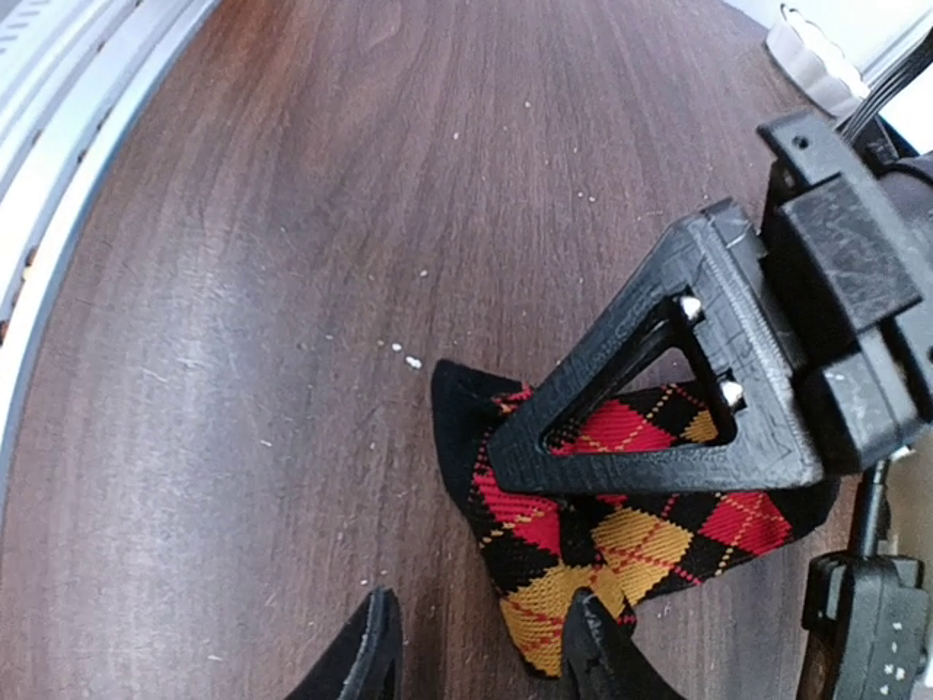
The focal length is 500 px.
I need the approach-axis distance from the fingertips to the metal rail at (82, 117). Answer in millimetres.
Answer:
107
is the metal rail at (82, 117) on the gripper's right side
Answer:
Nope
